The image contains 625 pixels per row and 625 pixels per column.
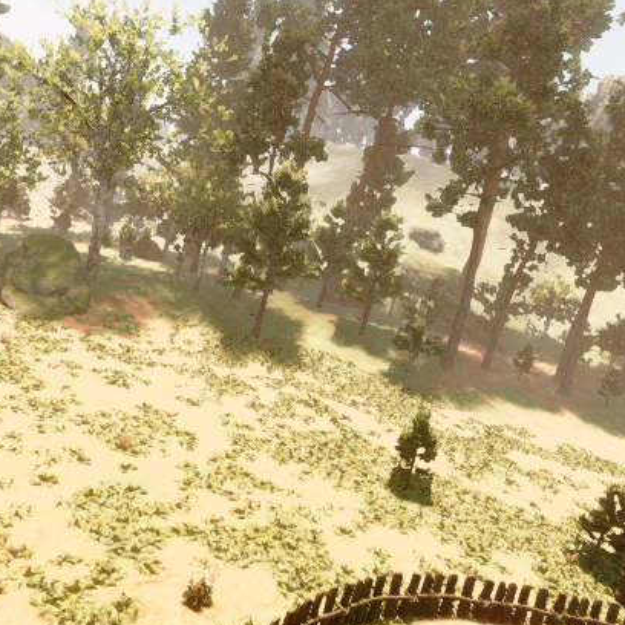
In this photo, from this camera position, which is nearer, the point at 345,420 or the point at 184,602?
the point at 184,602

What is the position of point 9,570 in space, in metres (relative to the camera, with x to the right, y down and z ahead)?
(-6.94, 5.83, 11.42)

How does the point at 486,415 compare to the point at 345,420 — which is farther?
the point at 486,415

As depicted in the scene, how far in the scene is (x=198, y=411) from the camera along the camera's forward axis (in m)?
25.0

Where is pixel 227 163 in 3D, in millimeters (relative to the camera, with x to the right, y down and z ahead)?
(-7262, -12672, 39848)

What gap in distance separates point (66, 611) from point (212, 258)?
6677cm

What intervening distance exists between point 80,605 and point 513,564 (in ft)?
49.3

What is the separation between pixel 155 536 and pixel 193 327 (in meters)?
24.7

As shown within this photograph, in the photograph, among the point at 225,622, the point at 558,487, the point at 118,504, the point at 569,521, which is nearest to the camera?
the point at 225,622

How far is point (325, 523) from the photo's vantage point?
18.3 meters

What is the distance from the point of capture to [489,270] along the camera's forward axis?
3130 inches

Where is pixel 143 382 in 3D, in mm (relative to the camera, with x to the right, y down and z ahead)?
(-9238, 3659, 26484)

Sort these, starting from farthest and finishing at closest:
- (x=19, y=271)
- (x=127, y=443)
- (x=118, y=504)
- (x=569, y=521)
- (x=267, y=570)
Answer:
(x=19, y=271), (x=569, y=521), (x=127, y=443), (x=118, y=504), (x=267, y=570)

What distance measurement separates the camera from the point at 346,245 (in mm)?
50461

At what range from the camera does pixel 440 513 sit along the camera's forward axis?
2138 cm

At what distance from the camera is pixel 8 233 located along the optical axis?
50.9 meters

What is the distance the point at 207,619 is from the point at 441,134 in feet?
141

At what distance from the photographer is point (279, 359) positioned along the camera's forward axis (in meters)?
37.0

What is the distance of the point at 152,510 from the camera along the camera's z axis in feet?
52.3

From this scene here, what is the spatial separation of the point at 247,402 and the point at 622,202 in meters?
36.5

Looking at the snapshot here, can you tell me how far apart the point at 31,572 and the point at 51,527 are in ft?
7.65

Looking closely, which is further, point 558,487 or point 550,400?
point 550,400

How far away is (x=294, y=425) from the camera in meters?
26.6
